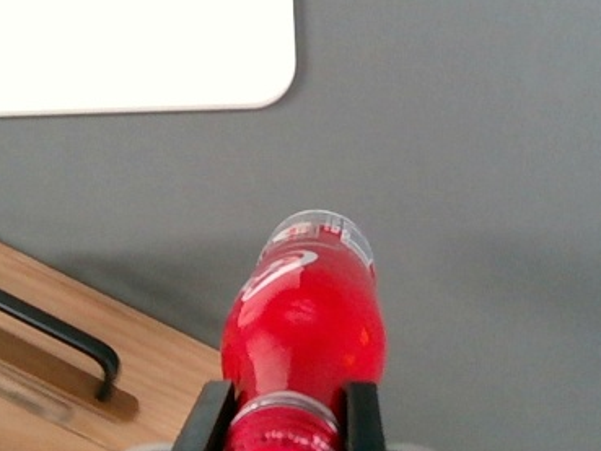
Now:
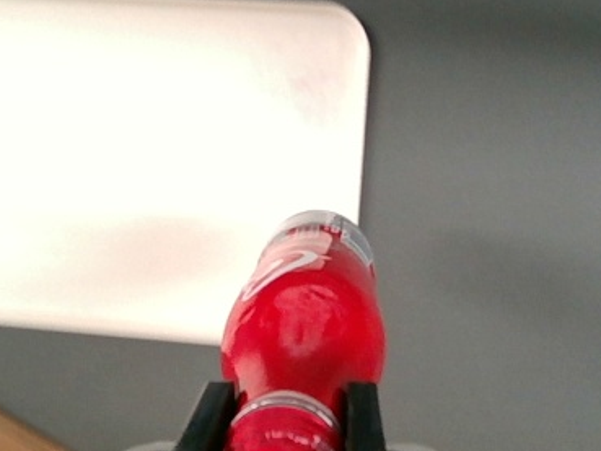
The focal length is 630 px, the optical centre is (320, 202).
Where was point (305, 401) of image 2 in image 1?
moved
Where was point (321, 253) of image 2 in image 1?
moved
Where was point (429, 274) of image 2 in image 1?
[375, 10]
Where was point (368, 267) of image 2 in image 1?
moved
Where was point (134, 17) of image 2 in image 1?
out of view
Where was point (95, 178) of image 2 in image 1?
out of view
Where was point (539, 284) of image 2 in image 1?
[494, 8]
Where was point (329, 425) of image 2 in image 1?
moved
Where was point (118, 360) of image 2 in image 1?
[63, 145]
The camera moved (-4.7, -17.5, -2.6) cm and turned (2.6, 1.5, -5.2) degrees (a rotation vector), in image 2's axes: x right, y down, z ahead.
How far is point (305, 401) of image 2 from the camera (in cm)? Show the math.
In image 1: it moved, so can't triangulate
Estimated depth ≈ 13.2 cm
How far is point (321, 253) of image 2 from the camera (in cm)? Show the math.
In image 1: it moved, so can't triangulate
Estimated depth ≈ 19.9 cm
